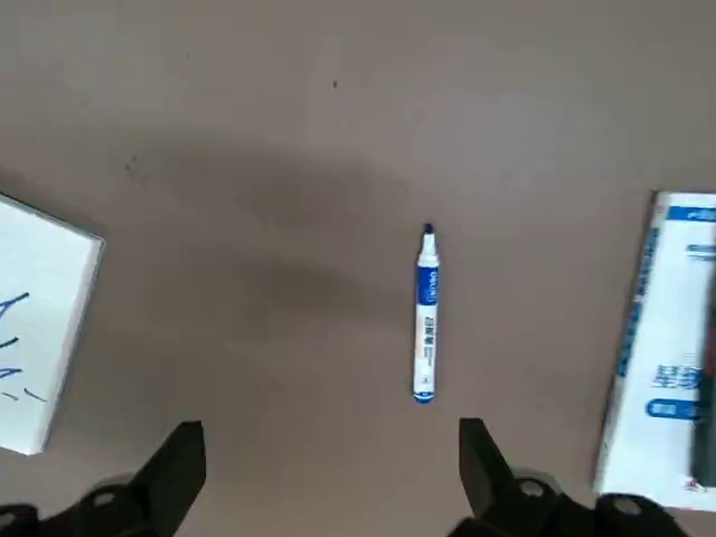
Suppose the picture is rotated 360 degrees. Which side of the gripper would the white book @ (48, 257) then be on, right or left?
Left.
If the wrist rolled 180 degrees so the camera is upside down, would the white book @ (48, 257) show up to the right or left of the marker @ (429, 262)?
Right.
